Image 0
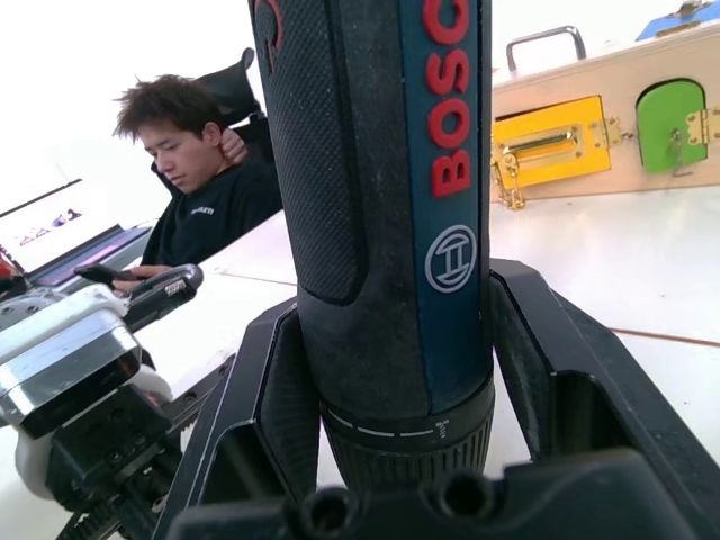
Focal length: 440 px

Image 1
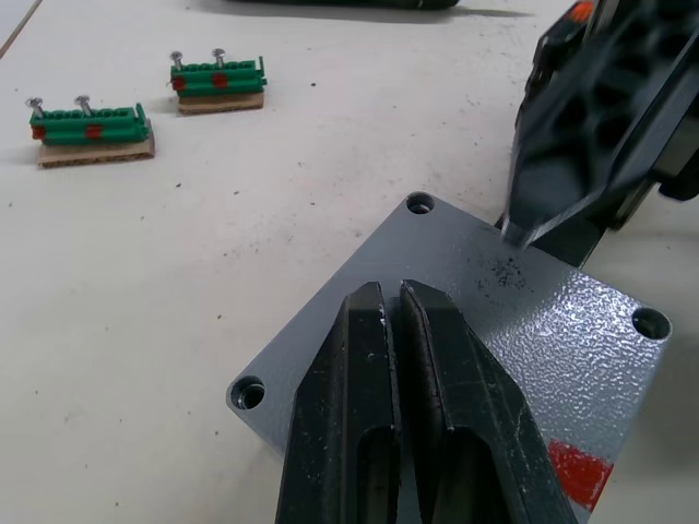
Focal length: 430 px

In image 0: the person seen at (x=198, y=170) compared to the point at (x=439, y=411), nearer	point at (x=439, y=411)
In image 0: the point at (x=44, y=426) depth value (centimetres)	14
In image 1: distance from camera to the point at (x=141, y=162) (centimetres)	20
